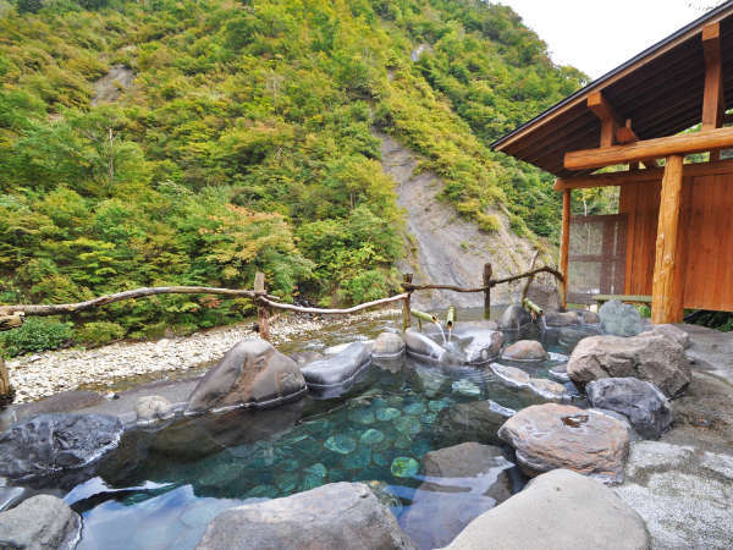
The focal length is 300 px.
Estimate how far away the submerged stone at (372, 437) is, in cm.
306.6
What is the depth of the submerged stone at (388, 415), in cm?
355.1
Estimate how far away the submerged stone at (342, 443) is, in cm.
295.5
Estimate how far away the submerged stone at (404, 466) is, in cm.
252.5
